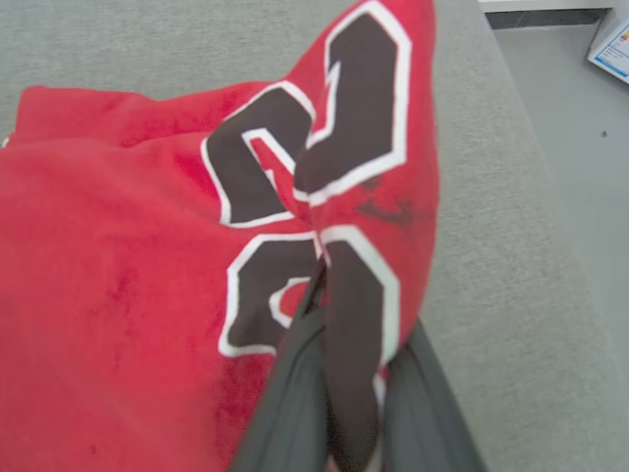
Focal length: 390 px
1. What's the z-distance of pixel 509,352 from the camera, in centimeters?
Roughly 17.6 cm.
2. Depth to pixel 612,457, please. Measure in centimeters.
About 16.2 cm.
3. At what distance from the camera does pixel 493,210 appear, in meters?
Maybe 0.202 m.
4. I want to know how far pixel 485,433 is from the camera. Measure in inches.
About 6.5 in.
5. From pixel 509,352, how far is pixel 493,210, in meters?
My estimate is 0.073 m.
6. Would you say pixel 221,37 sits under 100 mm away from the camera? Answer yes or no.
No.
